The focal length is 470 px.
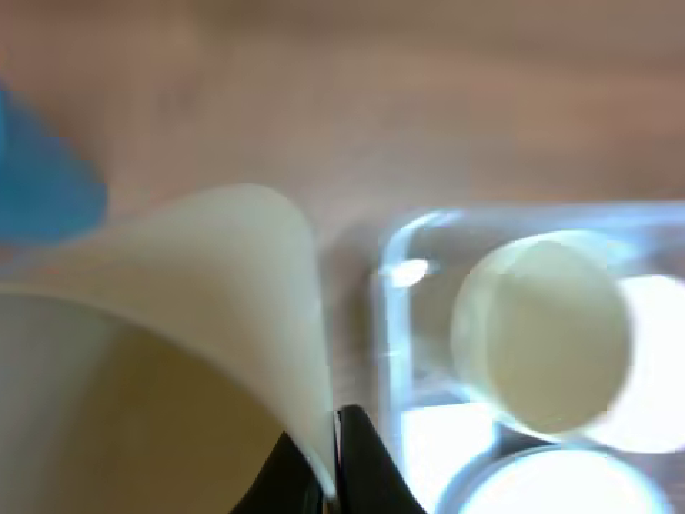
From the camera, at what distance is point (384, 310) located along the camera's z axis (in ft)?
1.18

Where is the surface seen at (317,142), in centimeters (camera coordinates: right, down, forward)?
(-2.0, -8.9, 36.1)

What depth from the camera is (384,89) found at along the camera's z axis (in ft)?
1.22

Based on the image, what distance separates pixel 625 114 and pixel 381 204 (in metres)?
0.23

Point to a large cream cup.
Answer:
[161, 343]

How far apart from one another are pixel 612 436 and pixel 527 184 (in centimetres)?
19.5

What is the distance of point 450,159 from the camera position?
375mm

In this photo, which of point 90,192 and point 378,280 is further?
point 378,280

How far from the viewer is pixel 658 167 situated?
40.0 centimetres

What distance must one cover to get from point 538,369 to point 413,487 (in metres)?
0.18

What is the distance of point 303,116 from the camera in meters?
0.36

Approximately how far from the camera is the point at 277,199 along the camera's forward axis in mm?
354

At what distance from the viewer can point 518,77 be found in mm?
388

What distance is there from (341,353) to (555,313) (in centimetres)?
17.1

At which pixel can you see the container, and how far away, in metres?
(393, 334), 0.358 metres

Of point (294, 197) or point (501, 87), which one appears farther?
point (501, 87)

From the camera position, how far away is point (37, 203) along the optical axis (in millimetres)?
244

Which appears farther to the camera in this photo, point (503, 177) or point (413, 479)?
point (503, 177)

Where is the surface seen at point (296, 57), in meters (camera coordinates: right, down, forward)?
(-0.037, -0.157, 0.364)
